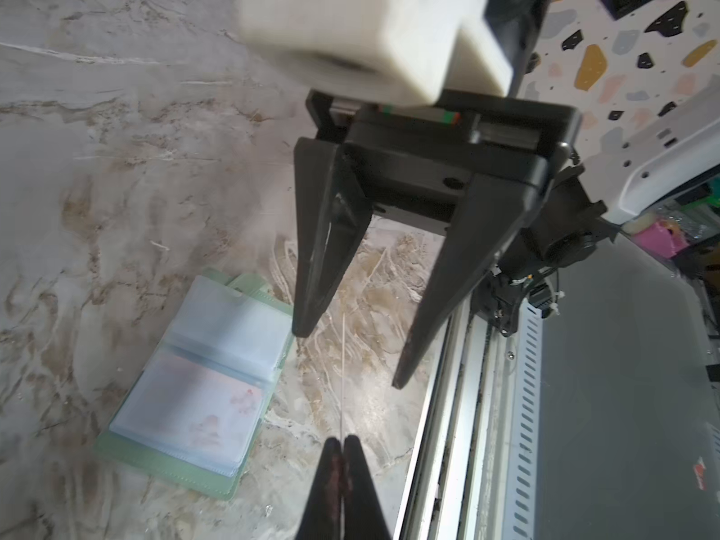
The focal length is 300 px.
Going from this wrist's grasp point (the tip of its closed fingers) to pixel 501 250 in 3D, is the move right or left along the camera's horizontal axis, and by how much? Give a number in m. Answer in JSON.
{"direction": "right", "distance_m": 0.056}

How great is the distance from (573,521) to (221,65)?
0.677 meters

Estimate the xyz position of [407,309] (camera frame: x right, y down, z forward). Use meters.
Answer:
(0.056, 0.046, 0.369)

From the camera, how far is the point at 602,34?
523mm

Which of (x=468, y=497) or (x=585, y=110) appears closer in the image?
(x=468, y=497)

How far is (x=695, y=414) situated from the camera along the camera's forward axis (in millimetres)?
518

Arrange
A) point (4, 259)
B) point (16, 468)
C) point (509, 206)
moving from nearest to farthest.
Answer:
point (509, 206) → point (16, 468) → point (4, 259)

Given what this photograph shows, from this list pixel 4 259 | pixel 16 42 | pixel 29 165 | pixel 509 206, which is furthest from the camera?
pixel 16 42

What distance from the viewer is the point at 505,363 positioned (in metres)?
0.397

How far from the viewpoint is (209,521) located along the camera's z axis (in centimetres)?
21.0

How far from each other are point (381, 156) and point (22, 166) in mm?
347

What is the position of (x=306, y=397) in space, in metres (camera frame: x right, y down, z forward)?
(-0.051, 0.112, 0.277)

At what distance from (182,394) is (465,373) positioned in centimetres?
30.0

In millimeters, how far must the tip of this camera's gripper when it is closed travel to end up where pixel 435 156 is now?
101

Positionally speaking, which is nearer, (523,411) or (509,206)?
(509,206)

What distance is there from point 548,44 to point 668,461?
62.4 cm

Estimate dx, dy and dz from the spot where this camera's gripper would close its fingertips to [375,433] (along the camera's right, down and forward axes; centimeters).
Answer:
(2.2, 9.3, 19.9)

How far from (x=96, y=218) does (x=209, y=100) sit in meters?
0.201

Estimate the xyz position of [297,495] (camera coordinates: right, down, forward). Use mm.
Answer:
(-52, 174, 240)

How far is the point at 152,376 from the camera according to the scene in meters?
0.224

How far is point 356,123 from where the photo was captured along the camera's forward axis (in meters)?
0.124

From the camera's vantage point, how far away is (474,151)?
0.110 metres

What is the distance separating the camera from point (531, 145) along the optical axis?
4.34 inches

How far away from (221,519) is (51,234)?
0.263 m

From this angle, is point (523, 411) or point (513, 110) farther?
point (523, 411)

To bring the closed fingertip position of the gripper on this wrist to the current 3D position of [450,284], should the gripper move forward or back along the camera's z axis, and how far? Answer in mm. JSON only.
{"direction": "forward", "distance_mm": 20}

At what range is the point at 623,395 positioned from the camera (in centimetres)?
46.3
